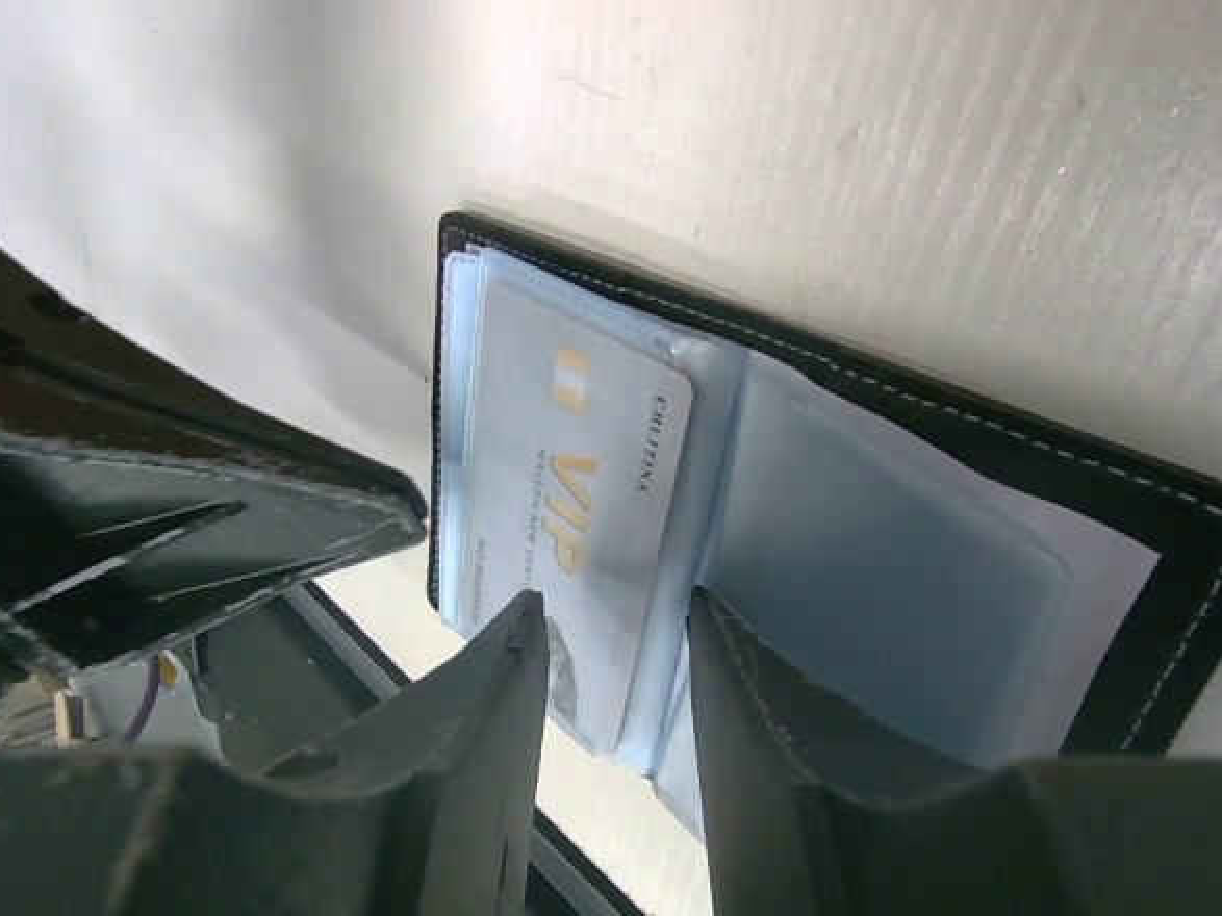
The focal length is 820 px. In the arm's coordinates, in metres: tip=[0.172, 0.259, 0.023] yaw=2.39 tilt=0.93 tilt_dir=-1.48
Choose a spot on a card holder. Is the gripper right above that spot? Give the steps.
Card holder: pixel (1214, 536)
Where the gripper would land: (646, 594)
Gap right in the image ≈ 0.083 m
Gap up in the image ≈ 0.031 m
Image right, in the arm's axes = (cos(yaw), sin(yaw)) = (cos(2.39), sin(2.39)) = (-0.731, 0.683)
Image up, in the arm's axes = (-sin(yaw), cos(yaw)) = (-0.683, -0.731)
Move = gap right × image right + gap up × image up = 0.083 × (-0.731, 0.683) + 0.031 × (-0.683, -0.731) = (-0.082, 0.034) m
Target = tip + move = (0.172, 0.259) + (-0.082, 0.034) = (0.090, 0.293) m
Distance to move = √((-0.082)² + 0.034²) = 0.089 m
Lined up (within 0.02 m)? 0.089 ≥ 0.02, so no
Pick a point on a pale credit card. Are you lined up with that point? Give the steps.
Pale credit card: pixel (579, 417)
Where the gripper would land: (646, 594)
Gap right in the image ≈ -0.016 m
Gap up in the image ≈ 0.032 m
Image right, in the arm's axes = (cos(yaw), sin(yaw)) = (cos(2.39), sin(2.39)) = (-0.731, 0.683)
Image up, in the arm's axes = (-sin(yaw), cos(yaw)) = (-0.683, -0.731)
Move = gap right × image right + gap up × image up = -0.016 × (-0.731, 0.683) + 0.032 × (-0.683, -0.731) = (-0.010, -0.034) m
Target = tip + move = (0.172, 0.259) + (-0.010, -0.034) = (0.162, 0.225) m
Distance to move = √((-0.010)² + (-0.034)²) = 0.035 m
Lined up (within 0.02 m)? 0.035 ≥ 0.02, so no
